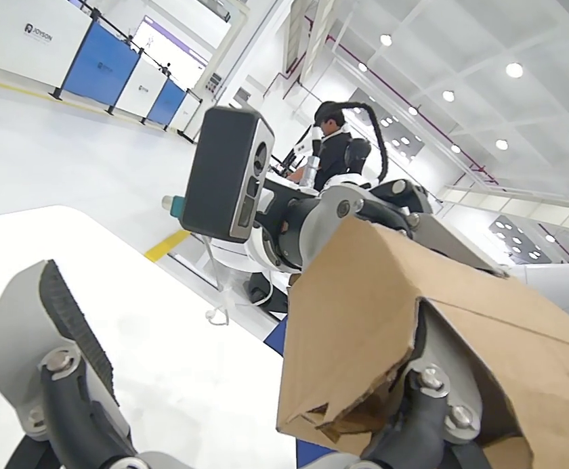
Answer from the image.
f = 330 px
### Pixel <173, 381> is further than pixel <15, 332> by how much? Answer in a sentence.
The gap is 0.352 m.

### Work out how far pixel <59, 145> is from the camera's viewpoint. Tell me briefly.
Looks like 2.702 m.

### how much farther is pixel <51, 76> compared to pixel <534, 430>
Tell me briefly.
By about 3.457 m.

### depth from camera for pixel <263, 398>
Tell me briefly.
0.526 m from the camera.

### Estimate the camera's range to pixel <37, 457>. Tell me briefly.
0.065 m, roughly.

